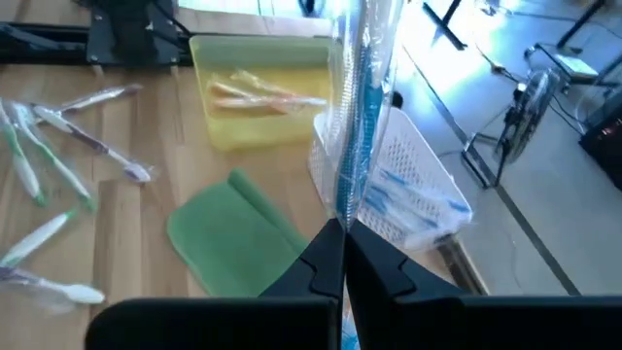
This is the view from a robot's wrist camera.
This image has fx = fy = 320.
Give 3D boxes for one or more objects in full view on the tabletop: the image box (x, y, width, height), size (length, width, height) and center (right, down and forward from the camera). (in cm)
green white toothbrush: [13, 103, 83, 108], [17.4, 1.8, 1.5], [-30.2, -2.2, 36.9] cm

